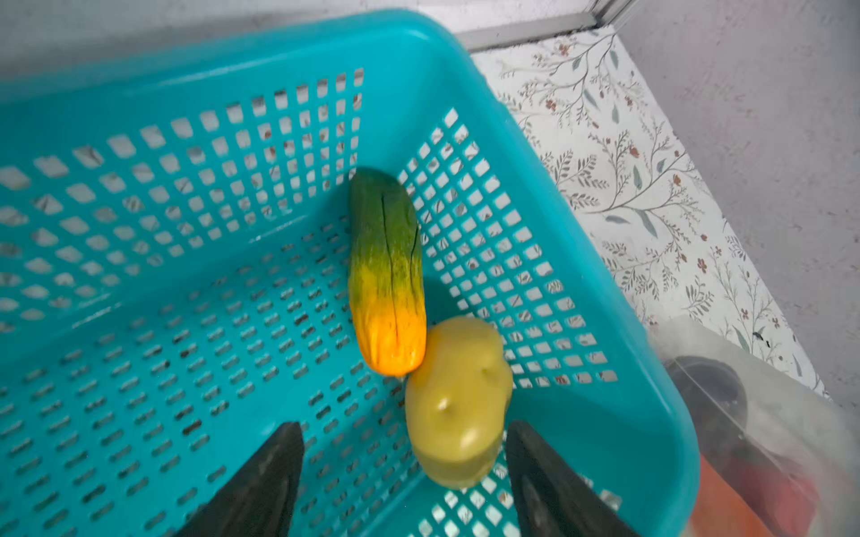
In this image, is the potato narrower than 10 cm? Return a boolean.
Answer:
true
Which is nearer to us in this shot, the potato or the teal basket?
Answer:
That would be the teal basket.
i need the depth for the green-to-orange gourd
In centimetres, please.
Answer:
17.8 cm or so.
